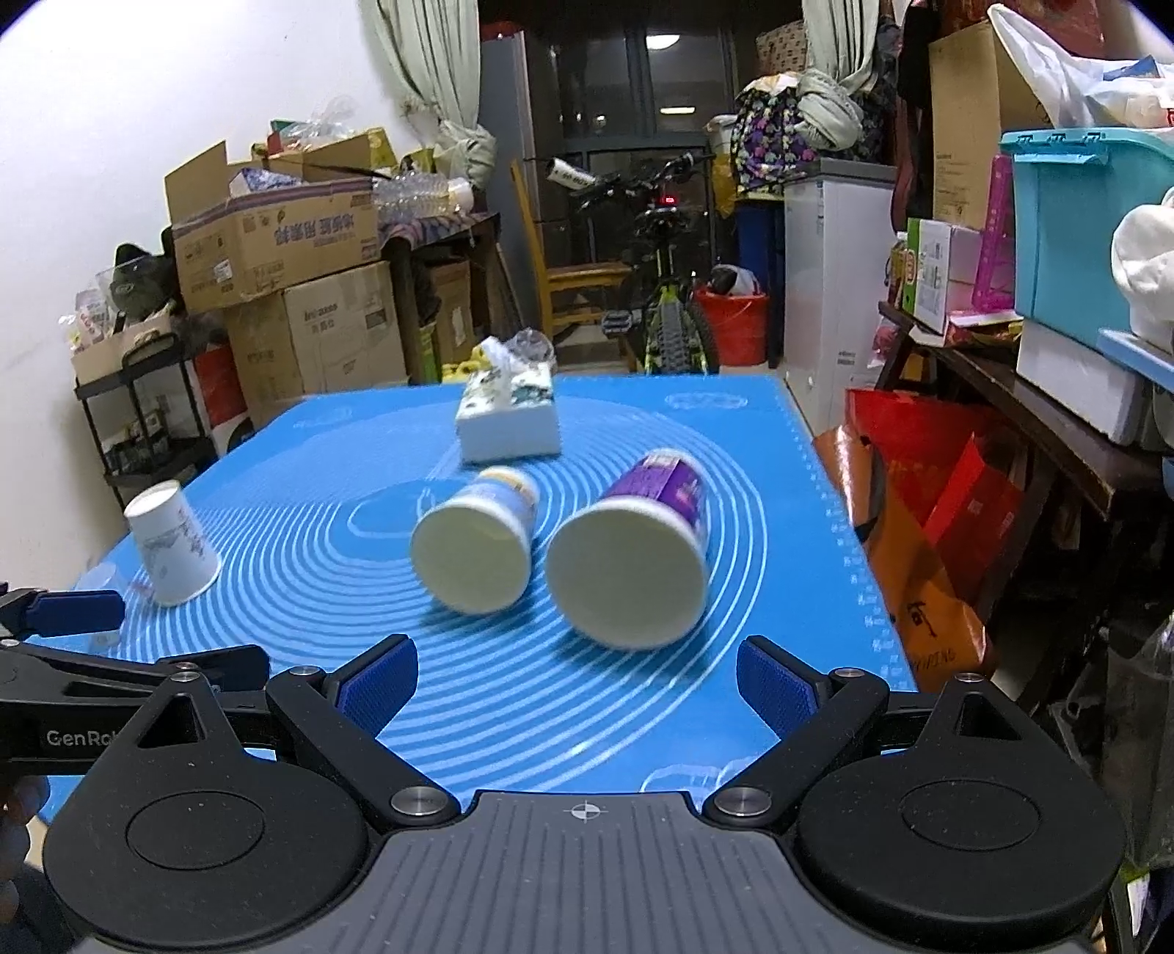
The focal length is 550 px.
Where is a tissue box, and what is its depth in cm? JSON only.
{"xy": [507, 415], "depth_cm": 47.3}
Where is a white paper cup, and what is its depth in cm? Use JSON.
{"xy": [181, 564], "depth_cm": 33.4}
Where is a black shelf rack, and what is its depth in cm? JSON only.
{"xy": [185, 455], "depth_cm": 106.5}
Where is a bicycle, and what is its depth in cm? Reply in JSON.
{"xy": [670, 329], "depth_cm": 86.4}
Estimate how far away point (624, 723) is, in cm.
24.1
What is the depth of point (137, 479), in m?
0.99
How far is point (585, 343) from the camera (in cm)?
252.1
